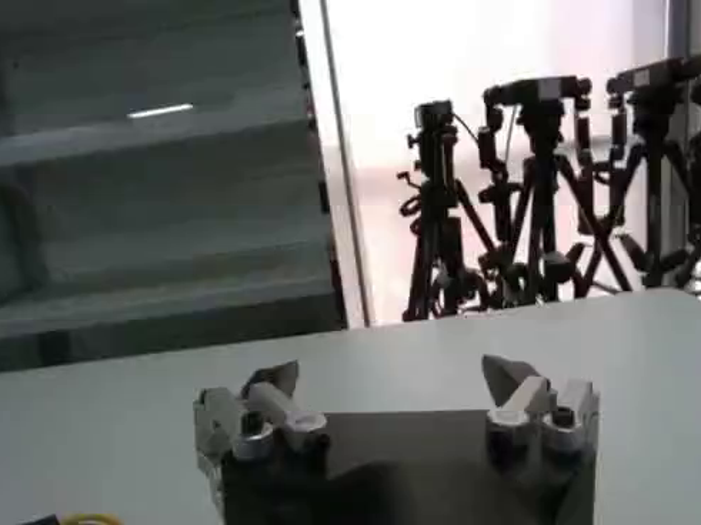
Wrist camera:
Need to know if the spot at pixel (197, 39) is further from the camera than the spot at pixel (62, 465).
yes
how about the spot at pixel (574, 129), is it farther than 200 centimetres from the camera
no
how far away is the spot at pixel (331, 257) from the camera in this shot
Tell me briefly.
90.2 centimetres, roughly.
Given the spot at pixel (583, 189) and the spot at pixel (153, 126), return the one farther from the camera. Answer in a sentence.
The spot at pixel (583, 189) is deeper.
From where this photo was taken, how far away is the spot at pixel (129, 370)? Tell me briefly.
Estimated at 52.6 centimetres.
